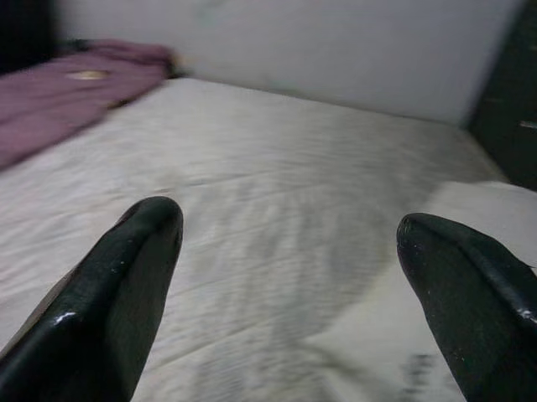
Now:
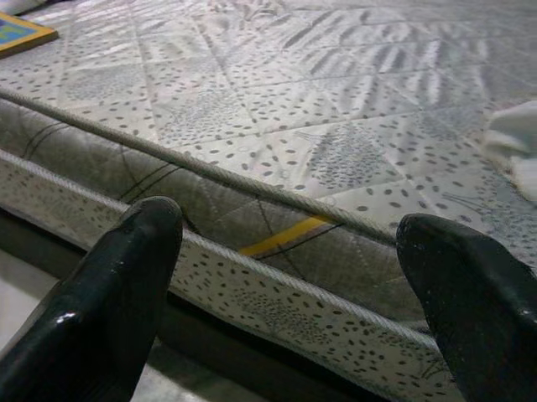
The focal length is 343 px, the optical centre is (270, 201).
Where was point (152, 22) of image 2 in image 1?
[53, 219]
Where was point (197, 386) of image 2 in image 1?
out of view
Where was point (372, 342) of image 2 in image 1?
out of view
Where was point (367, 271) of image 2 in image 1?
out of view
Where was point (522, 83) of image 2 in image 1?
[354, 265]
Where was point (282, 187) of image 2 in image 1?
out of view
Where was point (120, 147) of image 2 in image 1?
out of view
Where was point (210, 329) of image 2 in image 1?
out of view
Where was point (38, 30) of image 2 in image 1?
out of view
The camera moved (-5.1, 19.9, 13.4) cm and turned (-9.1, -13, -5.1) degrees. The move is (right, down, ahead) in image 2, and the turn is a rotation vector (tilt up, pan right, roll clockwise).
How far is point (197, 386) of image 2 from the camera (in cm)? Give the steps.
Same point in image 1: out of view, so can't triangulate
Depth by eye ≈ 54.8 cm
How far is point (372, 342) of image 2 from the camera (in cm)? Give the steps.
Same point in image 1: out of view, so can't triangulate
Depth by eye ≈ 29.6 cm
